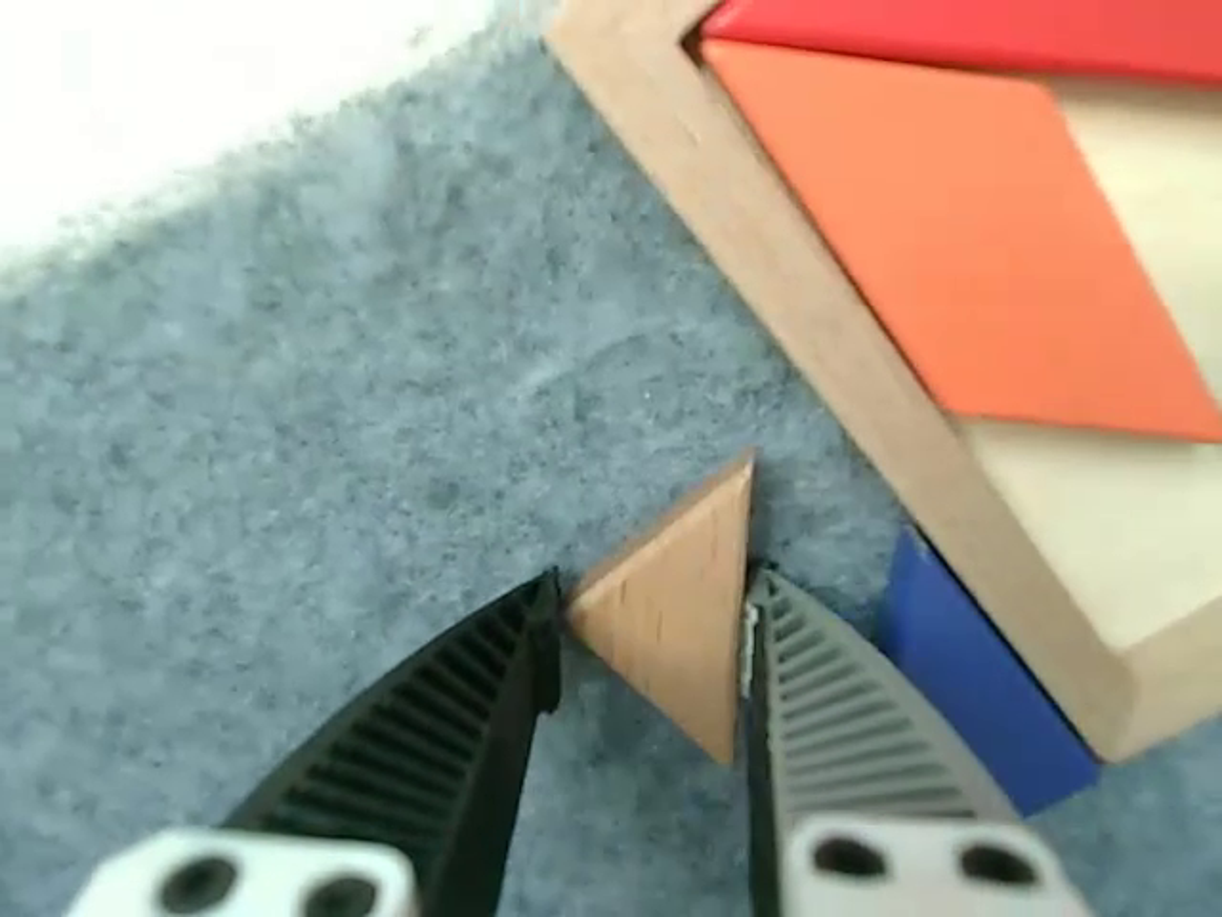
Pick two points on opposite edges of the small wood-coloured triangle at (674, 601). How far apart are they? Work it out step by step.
Physical size ≈ 2.3 cm
Edges: (568, 594), (742, 607)
Apparent size = sqrt((742 - 568)^2 + (607 - 594)^2) = 174 px
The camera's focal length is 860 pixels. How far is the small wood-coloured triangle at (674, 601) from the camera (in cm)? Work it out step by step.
Distance from the camera = focal length * physical size / apparent size = 860 * 2.3 / 174 = 11.4 cm
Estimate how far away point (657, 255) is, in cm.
10.3
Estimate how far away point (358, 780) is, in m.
0.086
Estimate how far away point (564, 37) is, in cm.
8.6
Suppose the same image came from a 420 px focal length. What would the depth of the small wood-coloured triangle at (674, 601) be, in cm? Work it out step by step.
Distance from the camera = focal length * physical size / apparent size = 420 * 2.3 / 174 = 5.6 cm
